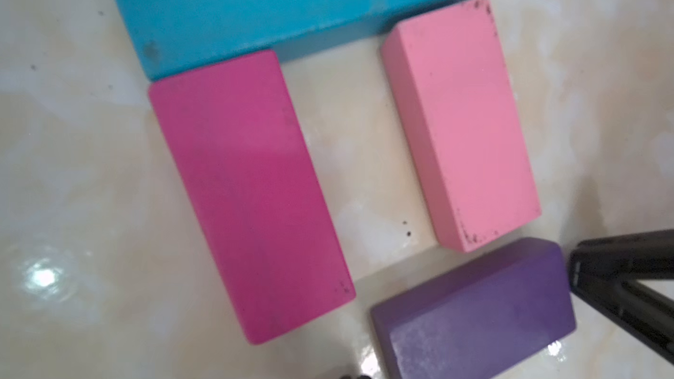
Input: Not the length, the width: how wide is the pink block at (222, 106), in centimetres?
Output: 2.8 centimetres
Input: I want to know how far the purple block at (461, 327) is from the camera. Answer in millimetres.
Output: 87 millimetres
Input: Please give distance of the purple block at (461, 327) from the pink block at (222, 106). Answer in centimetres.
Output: 7.9 centimetres
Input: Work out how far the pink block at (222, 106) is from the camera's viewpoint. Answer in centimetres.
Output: 7.2 centimetres
